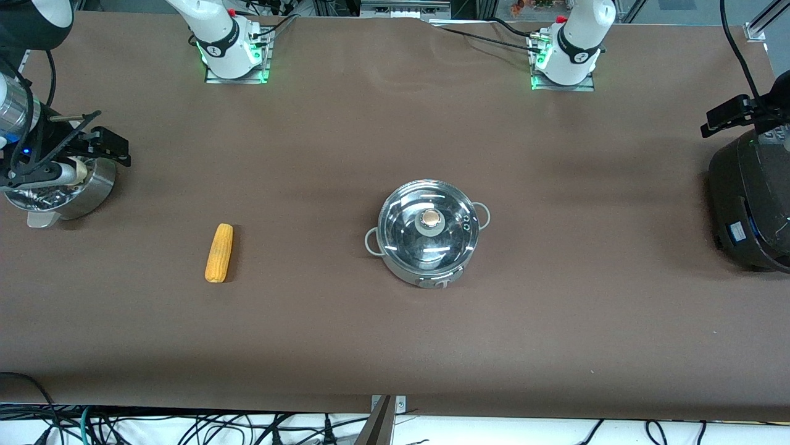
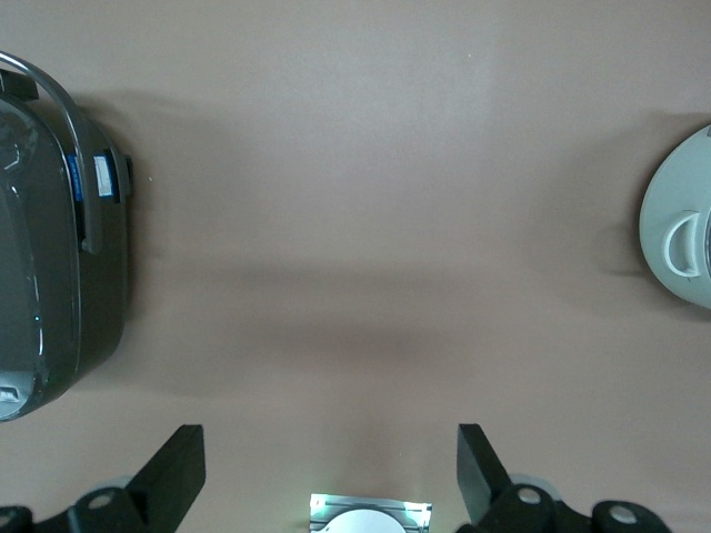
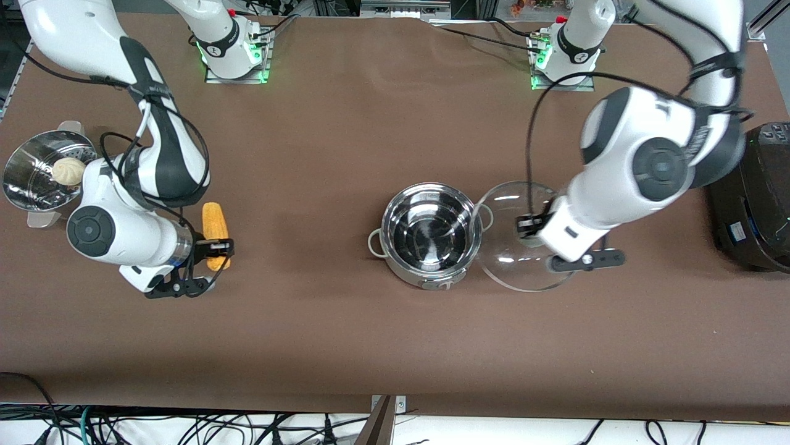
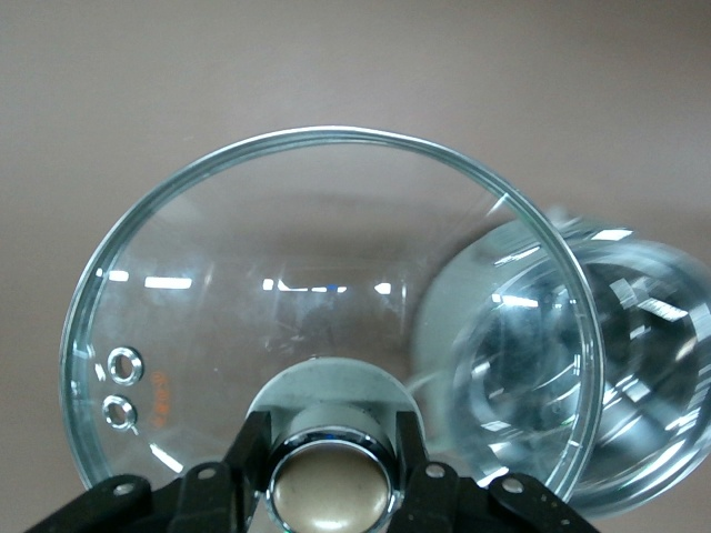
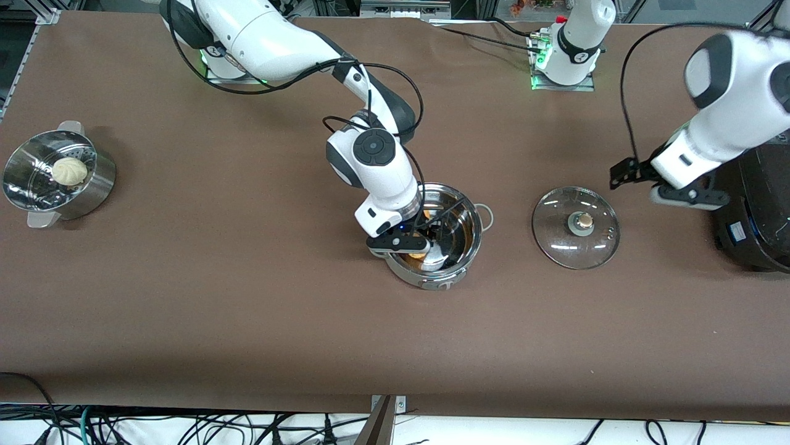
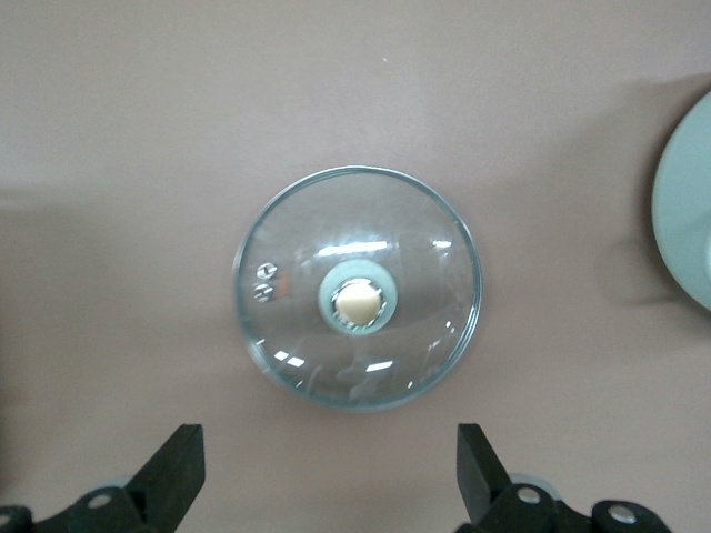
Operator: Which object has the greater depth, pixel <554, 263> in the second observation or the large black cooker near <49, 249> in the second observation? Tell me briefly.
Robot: Farther: pixel <554, 263> in the second observation
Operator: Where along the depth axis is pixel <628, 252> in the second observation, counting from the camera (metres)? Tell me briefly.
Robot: It's about 0.588 m away.
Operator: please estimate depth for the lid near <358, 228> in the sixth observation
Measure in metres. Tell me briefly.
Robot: I'd estimate 0.414 m.
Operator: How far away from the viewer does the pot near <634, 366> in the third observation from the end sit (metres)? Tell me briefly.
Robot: Estimated at 0.394 m.
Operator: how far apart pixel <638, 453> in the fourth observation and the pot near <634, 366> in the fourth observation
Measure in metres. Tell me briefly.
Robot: About 0.086 m.
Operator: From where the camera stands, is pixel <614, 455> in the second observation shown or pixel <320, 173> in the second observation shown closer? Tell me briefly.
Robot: Should be pixel <320, 173> in the second observation shown.
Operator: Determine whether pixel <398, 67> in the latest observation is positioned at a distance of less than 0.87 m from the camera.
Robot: yes
